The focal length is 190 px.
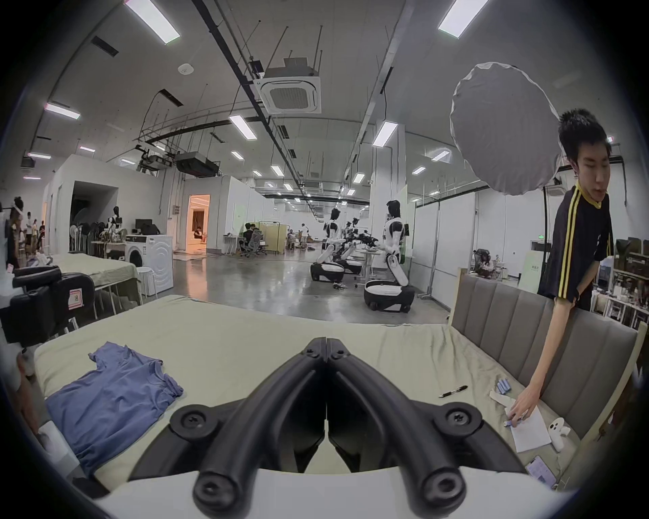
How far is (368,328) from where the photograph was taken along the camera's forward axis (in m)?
1.024

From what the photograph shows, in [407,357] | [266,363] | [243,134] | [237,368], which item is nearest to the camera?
[237,368]

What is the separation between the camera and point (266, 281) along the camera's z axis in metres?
3.780

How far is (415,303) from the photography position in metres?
2.926

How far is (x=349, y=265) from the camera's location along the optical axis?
4942 millimetres

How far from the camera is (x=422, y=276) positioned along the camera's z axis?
11.630 feet

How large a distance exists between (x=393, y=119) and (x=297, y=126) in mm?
3542

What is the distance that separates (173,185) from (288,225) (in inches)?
201.84

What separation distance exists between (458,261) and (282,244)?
6574 millimetres

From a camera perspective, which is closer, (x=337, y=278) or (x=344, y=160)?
(x=337, y=278)

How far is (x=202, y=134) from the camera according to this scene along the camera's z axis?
568.1 cm

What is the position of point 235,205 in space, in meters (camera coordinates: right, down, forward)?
(-3.566, -2.198, 7.023)

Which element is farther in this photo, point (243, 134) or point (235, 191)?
point (235, 191)

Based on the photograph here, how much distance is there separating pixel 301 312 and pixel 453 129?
243.9 centimetres

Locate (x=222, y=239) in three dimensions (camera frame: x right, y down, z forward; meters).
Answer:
(-3.886, -0.768, 6.641)

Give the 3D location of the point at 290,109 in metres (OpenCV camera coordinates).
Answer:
(-0.613, -2.721, 2.751)

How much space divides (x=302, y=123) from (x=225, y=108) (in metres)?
3.092

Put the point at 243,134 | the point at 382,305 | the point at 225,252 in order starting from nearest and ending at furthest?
the point at 382,305, the point at 243,134, the point at 225,252

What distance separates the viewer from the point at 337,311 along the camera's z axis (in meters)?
2.493

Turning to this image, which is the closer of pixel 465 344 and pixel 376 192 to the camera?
pixel 465 344

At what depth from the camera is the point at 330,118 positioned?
5623 millimetres

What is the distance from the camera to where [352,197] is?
8230mm

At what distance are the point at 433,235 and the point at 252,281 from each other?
11.779 ft
